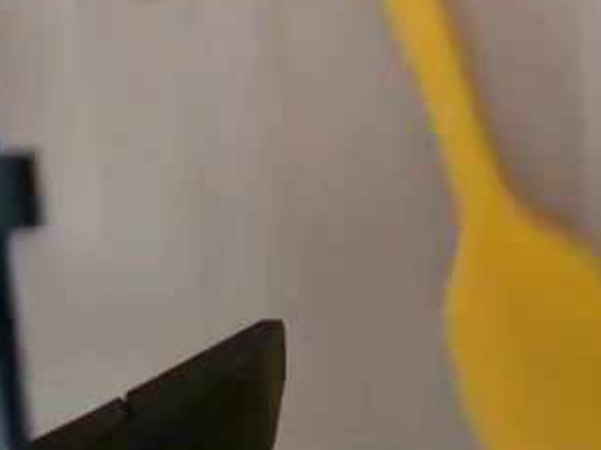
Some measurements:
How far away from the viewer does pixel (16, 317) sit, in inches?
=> That's 9.4 in.
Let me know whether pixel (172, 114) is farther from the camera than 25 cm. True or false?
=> False
